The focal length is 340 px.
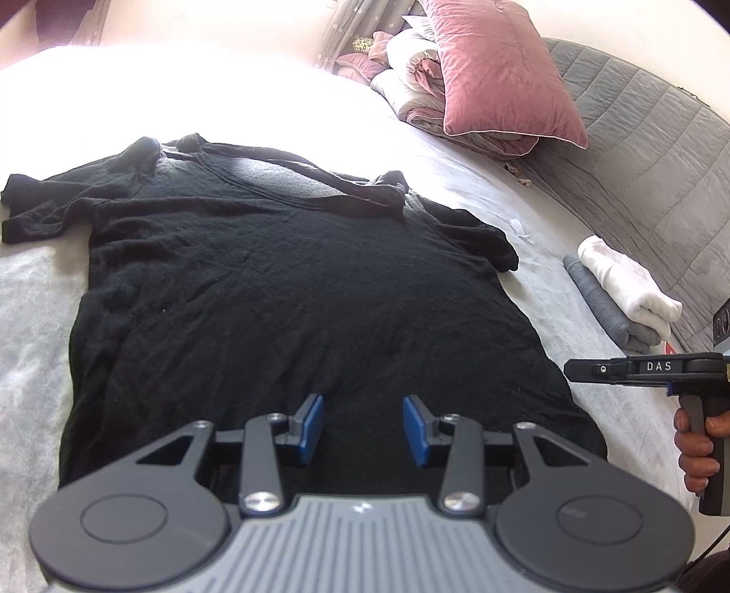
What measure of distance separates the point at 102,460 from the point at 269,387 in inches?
3.64

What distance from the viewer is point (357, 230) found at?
311mm

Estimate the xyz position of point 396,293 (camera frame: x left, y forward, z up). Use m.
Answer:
(-0.026, 0.264, 0.021)

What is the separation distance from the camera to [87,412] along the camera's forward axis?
11.3 centimetres

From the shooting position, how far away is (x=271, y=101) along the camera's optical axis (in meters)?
0.556

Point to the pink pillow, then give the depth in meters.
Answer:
(502, 73), 0.655 meters

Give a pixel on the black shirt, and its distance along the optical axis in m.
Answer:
(292, 292), 0.220 m

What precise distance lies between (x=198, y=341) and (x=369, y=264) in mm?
155

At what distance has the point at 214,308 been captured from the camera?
7.29 inches

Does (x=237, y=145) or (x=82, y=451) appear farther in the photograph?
(x=237, y=145)

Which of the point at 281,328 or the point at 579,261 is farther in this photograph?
the point at 579,261

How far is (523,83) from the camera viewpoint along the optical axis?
2.139ft

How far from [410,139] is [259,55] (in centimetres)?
190.2

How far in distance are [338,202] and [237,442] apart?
0.917 ft

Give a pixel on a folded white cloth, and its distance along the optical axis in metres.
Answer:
[630, 283], 0.383 metres

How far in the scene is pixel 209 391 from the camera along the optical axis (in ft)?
0.494

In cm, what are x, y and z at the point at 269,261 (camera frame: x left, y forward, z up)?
(6.5, 23.1, 4.2)

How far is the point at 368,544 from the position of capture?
48 millimetres

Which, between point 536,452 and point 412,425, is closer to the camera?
point 536,452

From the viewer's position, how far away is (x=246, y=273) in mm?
215
